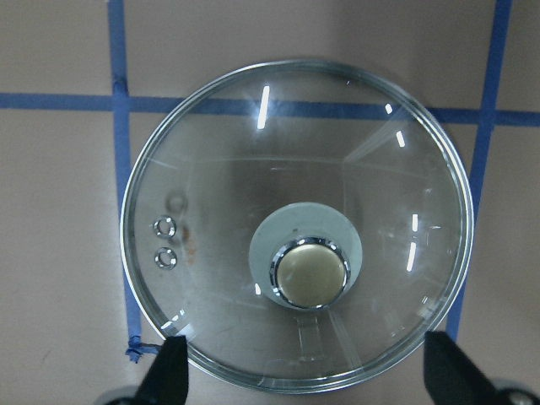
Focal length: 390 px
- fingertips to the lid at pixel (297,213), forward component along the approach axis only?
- To be level with the lid at pixel (297,213), the gripper must still advance 0.073 m.
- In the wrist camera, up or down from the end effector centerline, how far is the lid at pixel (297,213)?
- To line the gripper up with the lid at pixel (297,213) in its own frame, it must move 0.045 m up.
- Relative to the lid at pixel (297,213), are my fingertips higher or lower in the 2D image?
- In the 2D image, the fingertips appear lower than the lid at pixel (297,213).
